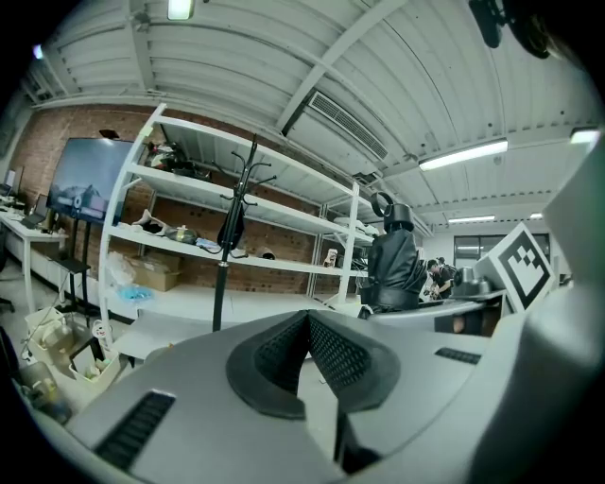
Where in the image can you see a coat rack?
x=226, y=251
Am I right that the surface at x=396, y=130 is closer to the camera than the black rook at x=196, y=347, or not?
No black rook in view, so I can't say.
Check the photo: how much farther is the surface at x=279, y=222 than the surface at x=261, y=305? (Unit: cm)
Roughly 45.8 cm.
